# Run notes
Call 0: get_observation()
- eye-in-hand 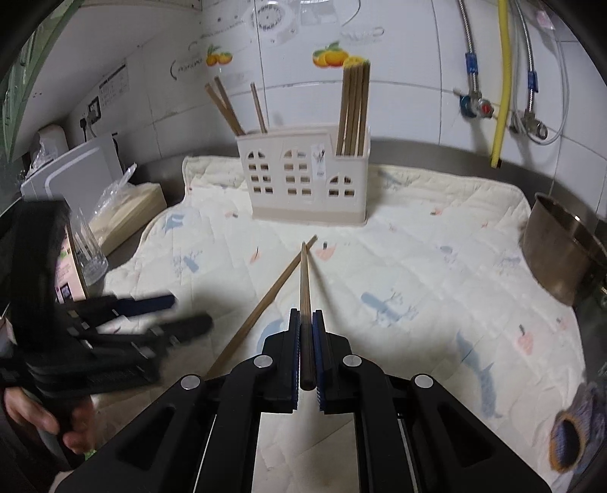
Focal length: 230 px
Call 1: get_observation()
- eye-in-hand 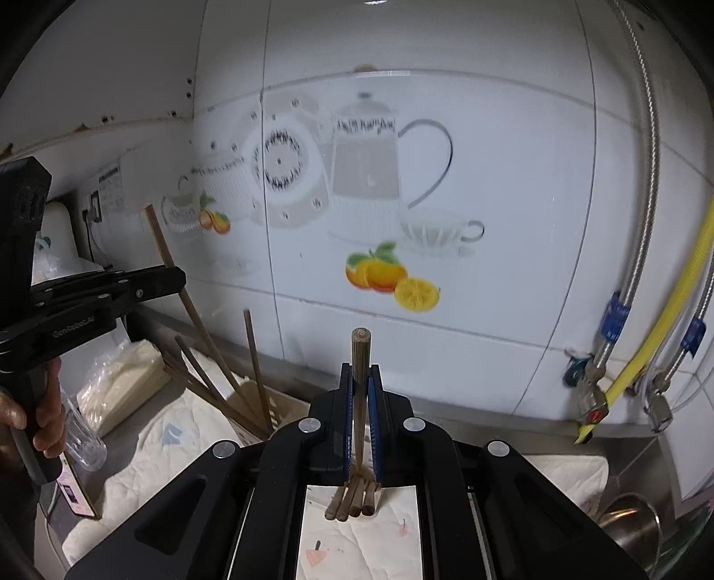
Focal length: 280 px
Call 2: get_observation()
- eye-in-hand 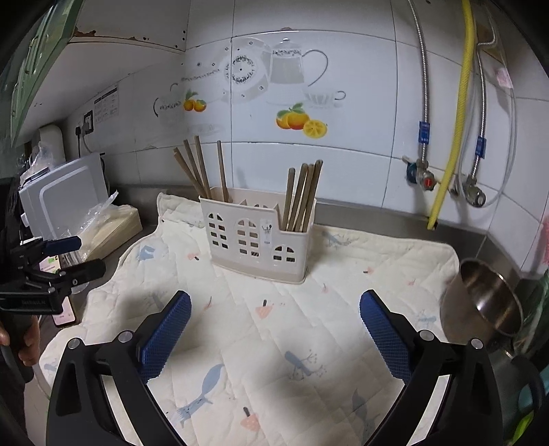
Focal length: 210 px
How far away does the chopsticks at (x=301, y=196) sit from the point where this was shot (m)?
approximately 0.245 m
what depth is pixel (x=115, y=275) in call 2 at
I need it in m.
approximately 0.338 m
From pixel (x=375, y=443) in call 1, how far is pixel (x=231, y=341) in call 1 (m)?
approximately 0.384 m
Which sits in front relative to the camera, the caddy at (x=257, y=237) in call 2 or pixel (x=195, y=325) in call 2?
pixel (x=195, y=325) in call 2
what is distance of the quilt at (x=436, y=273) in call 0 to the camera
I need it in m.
approximately 0.235 m
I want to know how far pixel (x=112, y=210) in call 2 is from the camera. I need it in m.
approximately 0.445 m
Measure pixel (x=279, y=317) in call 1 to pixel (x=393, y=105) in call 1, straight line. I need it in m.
approximately 0.271 m
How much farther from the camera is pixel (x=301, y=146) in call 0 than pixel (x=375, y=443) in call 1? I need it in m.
0.191 m
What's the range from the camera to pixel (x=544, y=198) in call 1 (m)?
approximately 0.174 m
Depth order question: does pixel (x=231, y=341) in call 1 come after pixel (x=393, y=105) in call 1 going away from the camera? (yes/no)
yes
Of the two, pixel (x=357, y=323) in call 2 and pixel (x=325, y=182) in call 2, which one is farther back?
pixel (x=325, y=182) in call 2
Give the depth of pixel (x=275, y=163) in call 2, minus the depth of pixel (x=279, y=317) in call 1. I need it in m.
0.059 m
